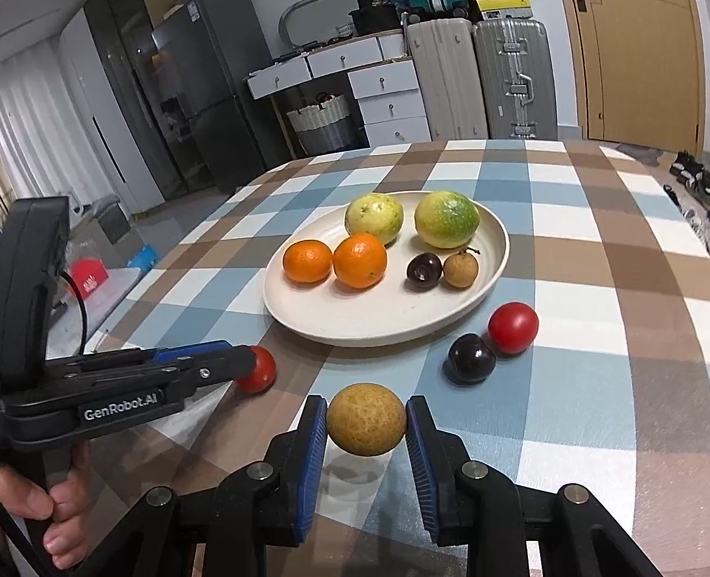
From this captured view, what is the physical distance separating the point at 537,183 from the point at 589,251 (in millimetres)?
147

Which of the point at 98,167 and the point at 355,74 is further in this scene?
the point at 98,167

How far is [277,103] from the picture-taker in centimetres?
191.8

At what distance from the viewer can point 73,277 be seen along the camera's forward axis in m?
0.75

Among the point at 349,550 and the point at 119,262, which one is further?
the point at 119,262

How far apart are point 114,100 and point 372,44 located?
93.50 inches

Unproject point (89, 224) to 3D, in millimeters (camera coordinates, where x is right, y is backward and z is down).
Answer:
(-1103, -1084, -300)

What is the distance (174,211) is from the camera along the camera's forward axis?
270.8 centimetres

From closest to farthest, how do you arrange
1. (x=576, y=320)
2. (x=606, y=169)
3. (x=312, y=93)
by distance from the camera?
(x=576, y=320), (x=606, y=169), (x=312, y=93)

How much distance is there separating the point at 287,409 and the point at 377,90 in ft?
5.75

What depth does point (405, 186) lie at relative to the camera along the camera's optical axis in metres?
0.42

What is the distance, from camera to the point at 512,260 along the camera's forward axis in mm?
256

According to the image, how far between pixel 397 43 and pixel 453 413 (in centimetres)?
178.2

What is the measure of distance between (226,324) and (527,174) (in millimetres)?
386

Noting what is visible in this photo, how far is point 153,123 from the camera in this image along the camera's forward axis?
2221 millimetres

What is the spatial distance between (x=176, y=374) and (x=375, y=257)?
164 mm

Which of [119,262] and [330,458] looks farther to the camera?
[119,262]

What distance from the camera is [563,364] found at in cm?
17.1

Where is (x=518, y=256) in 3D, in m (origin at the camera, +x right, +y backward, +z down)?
(0.134, -0.257, -0.028)

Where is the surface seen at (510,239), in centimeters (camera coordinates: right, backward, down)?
(13.6, -27.8, -4.6)

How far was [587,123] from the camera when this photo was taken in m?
1.56

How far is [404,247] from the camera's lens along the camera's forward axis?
299 millimetres

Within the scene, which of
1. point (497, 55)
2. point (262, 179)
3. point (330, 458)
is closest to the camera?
point (330, 458)
